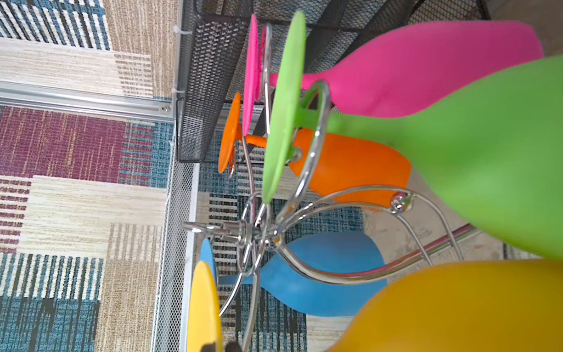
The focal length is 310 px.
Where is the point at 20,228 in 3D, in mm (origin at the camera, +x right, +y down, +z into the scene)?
(-478, 89, 483)

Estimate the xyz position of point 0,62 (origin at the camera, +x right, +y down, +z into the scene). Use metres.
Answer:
(-0.503, -0.192, 0.473)

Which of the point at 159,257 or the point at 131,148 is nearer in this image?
the point at 159,257

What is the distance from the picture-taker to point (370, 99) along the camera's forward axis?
0.220m

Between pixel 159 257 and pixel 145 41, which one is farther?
pixel 159 257

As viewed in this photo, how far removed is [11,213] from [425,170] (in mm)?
653

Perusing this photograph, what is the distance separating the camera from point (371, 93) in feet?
0.719

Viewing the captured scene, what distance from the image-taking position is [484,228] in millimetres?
151

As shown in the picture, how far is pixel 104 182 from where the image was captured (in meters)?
0.566

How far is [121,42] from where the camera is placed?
0.472 meters

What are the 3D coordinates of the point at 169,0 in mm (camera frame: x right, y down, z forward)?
(-159, -231, 420)

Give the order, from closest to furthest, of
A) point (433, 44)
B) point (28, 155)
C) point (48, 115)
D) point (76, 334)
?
point (433, 44) < point (76, 334) < point (28, 155) < point (48, 115)

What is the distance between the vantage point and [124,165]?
23.32 inches

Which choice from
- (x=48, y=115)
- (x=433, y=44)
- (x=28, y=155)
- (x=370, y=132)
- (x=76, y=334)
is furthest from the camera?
(x=48, y=115)

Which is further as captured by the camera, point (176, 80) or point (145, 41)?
point (176, 80)

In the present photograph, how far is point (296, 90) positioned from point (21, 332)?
60.7 cm

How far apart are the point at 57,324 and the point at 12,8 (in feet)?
1.552

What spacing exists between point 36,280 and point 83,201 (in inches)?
6.00

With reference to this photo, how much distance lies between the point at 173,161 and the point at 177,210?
3.61 inches

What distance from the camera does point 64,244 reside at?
50.3 cm

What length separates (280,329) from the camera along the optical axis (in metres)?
0.604

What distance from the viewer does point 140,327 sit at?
512 millimetres

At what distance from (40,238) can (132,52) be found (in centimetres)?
35.7
